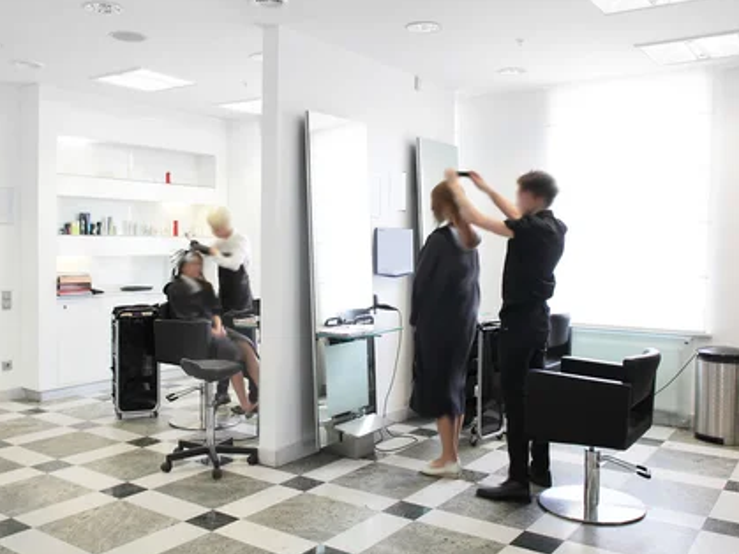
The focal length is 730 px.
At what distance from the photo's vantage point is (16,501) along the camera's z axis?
389 centimetres

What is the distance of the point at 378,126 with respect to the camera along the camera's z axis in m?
5.42

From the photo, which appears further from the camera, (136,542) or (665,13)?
(665,13)

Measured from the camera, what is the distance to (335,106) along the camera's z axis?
4.95 m

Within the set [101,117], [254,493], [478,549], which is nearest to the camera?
[478,549]

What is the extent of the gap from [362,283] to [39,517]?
8.11 feet

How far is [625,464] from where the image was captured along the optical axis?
397 cm

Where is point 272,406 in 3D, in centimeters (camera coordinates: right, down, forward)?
(-60, 79, 451)

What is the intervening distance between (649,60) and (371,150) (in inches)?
84.3

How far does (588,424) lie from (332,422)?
1800 millimetres

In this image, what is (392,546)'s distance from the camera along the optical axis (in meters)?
3.37

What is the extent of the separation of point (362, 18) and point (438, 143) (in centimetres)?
184

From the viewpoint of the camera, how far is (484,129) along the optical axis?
6.57 m

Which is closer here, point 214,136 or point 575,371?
point 575,371

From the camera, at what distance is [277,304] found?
4.51 metres

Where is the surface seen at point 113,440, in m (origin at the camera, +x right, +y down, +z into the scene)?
(-1.79, 1.14, 5.12)

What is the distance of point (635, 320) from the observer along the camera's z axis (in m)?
6.00

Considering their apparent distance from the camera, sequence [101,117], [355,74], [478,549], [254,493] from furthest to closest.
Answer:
[101,117] > [355,74] > [254,493] > [478,549]

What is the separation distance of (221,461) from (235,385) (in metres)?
0.87

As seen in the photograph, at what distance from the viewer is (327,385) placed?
185 inches

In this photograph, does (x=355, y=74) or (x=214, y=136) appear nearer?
(x=355, y=74)

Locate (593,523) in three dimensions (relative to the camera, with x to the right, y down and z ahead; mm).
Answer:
(1097, 1205, 3650)

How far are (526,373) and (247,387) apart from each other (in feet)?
7.70
